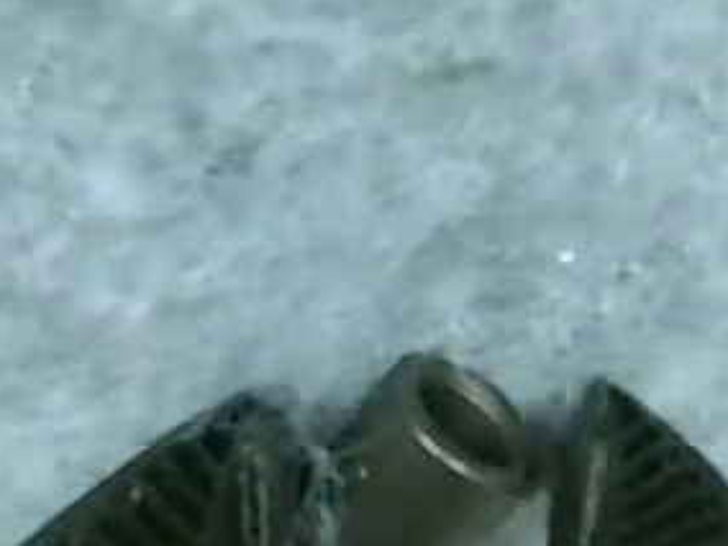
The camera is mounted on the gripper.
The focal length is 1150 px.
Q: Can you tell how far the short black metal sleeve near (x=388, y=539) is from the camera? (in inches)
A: Roughly 4.4 in.
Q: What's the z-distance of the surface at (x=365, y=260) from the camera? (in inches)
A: 4.3 in or so.
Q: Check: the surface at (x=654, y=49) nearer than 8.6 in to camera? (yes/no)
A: Yes
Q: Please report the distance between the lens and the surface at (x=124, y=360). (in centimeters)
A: 11.4 cm or so.
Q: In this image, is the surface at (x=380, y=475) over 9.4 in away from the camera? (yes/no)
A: No
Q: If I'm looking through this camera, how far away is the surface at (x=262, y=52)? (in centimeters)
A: Depth: 9.6 cm.
